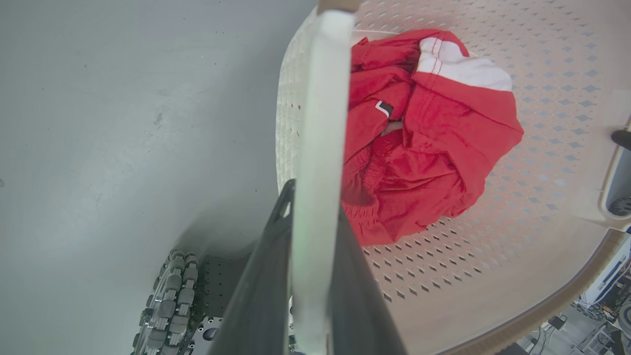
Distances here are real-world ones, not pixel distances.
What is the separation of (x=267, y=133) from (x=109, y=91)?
23.9 cm

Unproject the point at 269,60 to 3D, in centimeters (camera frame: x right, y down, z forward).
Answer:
(-7.3, -17.8, 39.5)

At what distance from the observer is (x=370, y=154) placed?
0.237m

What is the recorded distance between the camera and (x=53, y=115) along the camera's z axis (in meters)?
0.329

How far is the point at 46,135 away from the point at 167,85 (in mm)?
187

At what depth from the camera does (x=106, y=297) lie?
0.421m

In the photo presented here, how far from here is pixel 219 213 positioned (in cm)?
44.8

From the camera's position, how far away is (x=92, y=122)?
347 mm

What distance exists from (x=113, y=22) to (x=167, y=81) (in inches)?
4.05

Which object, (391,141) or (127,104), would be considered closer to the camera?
(391,141)

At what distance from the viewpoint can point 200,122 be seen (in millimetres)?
394

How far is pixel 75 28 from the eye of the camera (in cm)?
31.5

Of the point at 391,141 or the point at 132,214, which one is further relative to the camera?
the point at 132,214

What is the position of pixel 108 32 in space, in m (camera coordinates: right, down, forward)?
(-0.292, -0.195, 0.329)

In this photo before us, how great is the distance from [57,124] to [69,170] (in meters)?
0.070

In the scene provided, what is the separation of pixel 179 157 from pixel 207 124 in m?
0.071

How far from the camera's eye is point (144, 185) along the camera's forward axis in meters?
0.392

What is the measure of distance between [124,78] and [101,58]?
0.038 meters

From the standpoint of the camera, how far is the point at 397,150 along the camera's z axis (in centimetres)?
22.3

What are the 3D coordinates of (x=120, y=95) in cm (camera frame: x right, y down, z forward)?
(-28.8, -11.1, 35.0)

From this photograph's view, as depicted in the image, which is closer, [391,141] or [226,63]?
[391,141]
